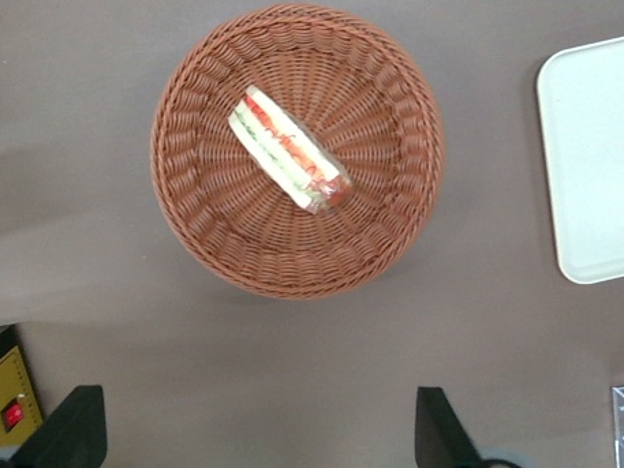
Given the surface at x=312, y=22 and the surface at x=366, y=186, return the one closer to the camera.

the surface at x=312, y=22

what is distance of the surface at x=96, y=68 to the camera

55.7 cm

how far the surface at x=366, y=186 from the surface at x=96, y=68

31.6 cm

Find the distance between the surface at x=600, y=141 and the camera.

58.4 cm

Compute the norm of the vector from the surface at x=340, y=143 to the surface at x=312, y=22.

12.9 cm

